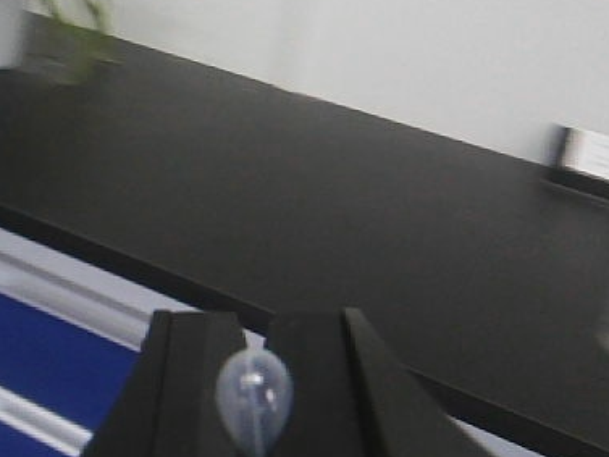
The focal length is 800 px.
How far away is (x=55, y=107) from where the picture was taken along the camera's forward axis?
1.01 metres

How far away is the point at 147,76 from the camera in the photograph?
123.0cm

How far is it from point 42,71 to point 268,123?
1.137ft

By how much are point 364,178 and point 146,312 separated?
39.4cm

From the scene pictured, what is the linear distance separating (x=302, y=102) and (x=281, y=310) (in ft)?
2.19

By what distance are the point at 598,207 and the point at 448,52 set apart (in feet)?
1.07

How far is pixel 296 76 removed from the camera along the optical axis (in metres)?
1.31

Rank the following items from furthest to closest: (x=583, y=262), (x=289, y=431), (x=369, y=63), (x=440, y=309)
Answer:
(x=369, y=63) > (x=583, y=262) > (x=440, y=309) > (x=289, y=431)

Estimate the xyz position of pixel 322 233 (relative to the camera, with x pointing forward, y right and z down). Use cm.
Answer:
(81.7, 1.8, 0.5)

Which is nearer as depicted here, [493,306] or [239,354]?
[239,354]

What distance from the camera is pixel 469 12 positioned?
47.02 inches

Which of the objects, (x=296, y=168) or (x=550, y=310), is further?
(x=296, y=168)

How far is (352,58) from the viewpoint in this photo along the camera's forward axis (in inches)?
50.13

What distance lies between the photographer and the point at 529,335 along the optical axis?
0.71m

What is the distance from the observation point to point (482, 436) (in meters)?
0.61

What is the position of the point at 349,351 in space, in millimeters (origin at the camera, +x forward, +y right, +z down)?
(105, 6, 16)

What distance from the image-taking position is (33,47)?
1.26 m
